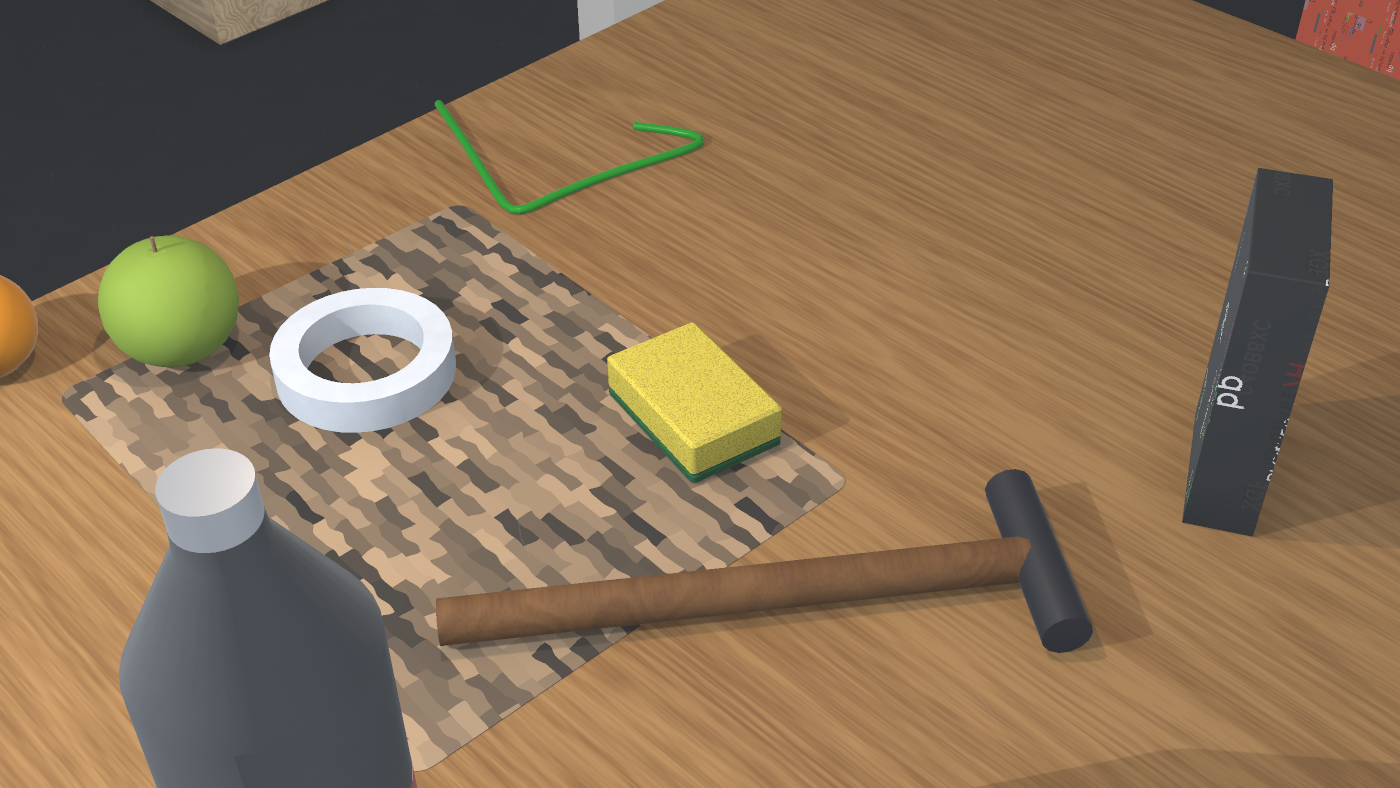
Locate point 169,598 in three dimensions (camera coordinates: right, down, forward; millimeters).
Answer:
(-167, 64, 518)

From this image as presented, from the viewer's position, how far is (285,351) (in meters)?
1.00

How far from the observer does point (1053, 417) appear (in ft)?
3.24

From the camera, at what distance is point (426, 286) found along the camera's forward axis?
3.574 feet

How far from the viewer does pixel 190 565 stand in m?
0.51

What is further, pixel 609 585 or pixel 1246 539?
pixel 1246 539

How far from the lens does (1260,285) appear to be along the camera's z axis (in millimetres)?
807

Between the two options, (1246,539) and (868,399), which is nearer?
(1246,539)

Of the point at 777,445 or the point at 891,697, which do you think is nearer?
the point at 891,697

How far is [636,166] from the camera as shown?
46.79 inches

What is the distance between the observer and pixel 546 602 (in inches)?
33.32

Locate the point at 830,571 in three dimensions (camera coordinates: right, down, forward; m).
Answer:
(0.068, 0.093, 0.861)

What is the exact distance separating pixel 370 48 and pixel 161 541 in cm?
187.8

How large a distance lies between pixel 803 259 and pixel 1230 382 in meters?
0.34

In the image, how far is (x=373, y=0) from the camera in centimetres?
278.8

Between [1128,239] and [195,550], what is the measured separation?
779mm

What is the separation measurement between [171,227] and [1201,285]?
5.317ft
